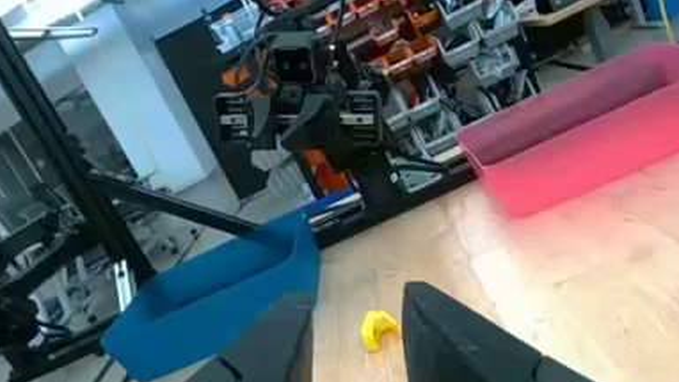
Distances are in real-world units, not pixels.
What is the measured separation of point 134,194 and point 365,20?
67.92 inches

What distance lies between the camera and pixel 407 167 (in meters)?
0.801

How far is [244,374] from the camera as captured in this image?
68 millimetres

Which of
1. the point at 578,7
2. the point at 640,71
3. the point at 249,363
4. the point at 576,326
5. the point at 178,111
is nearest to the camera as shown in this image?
the point at 249,363

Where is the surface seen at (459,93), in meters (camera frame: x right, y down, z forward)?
(0.480, -0.394, 2.378)

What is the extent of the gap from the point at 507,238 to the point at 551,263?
8.0cm

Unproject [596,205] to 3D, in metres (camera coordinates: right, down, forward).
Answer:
(0.240, 0.014, 0.556)

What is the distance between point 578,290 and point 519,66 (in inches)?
78.21

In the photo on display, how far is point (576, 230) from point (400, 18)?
1.913 metres

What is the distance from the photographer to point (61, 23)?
464.2 cm

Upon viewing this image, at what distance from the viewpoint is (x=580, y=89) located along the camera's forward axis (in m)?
0.714

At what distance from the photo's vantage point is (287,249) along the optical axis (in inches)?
30.60

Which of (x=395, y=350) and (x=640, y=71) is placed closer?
(x=395, y=350)

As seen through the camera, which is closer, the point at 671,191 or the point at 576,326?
the point at 576,326

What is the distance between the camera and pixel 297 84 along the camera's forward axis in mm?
618

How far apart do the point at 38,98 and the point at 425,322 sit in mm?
771

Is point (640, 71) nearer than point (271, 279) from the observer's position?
No

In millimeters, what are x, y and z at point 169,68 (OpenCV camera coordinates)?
(-1391, -998, 4627)

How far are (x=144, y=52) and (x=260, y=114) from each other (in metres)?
4.552

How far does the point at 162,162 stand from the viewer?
4.853m

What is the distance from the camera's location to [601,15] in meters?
2.381

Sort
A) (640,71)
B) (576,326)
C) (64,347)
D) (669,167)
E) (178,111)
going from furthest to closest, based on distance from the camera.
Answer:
(178,111) > (64,347) > (640,71) > (669,167) > (576,326)

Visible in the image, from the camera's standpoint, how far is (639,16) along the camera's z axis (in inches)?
149.87
